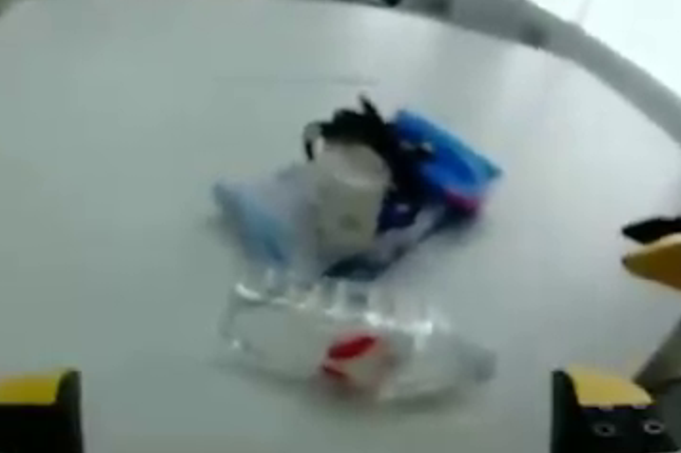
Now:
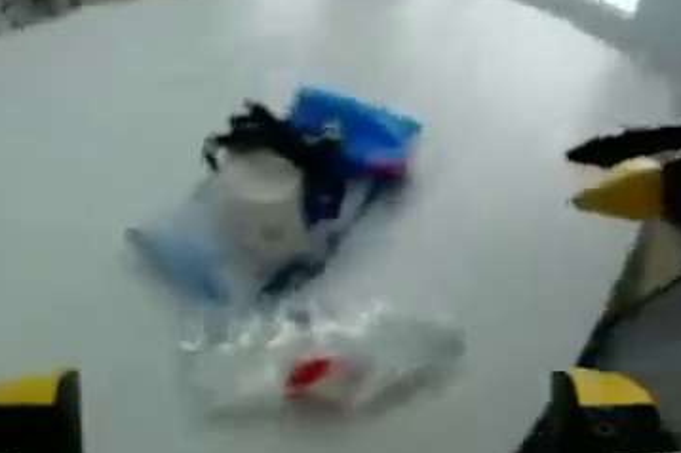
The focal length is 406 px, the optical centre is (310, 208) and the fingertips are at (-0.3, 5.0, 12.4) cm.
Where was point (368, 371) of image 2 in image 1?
[404, 364]
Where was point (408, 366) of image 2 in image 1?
[438, 380]
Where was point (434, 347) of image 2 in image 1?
[468, 365]
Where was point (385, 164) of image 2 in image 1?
[460, 198]
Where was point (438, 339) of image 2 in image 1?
[473, 359]
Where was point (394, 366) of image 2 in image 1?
[426, 376]
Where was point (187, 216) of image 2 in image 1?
[270, 192]
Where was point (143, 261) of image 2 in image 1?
[222, 218]
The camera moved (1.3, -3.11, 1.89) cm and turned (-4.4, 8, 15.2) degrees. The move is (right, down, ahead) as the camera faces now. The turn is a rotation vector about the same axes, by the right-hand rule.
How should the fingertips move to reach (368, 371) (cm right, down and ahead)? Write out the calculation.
Match in image 1: (404, 364)
Lens distortion: small
Without the rotation = (404, 364) rotated by (4.4, -8, -15.2) degrees = (376, 305)
Shift in y = 305 - 371 = -66 px
Pixels from centre = 305 - 208 = 97 px
Depth = (focal length * move down - pixels from centre * move ahead) / shift = (406 * (-3.11) - 97 * 1.89) / (-66) = (-1262.66 - 183.33) / (-66) = -1445.99 / (-66) = 21.9 cm
Right of the camera: about 3.3 cm
Down from the camera: about 9.4 cm
From the fingertips = (right, down, depth) - fingertips = (3.3, 9.4, 21.9) - (-0.3, 5.0, 12.4) = (3.6, 4.4, 9.5) cm
Between the fingers? no
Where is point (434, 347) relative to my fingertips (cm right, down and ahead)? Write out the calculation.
Match in image 1: (468, 365)
Lens distortion: large, but it mostly cancels out here
Without the rotation = (468, 365) rotated by (4.4, -8, -15.2) degrees = (432, 288)
Shift in y = 288 - 347 = -59 px
Pixels from centre = 288 - 208 = 80 px
Depth = (focal length * move down - pixels from centre * move ahead) / shift = (406 * (-3.11) - 80 * 1.89) / (-59) = (-1262.66 - 151.2) / (-59) = -1413.86 / (-59) = 24.0 cm
Right of the camera: about 7.9 cm
Down from the camera: about 8.8 cm
From the fingertips = (right, down, depth) - fingertips = (7.9, 8.8, 24.0) - (-0.3, 5.0, 12.4) = (8.2, 3.8, 11.6) cm
Between the fingers? no
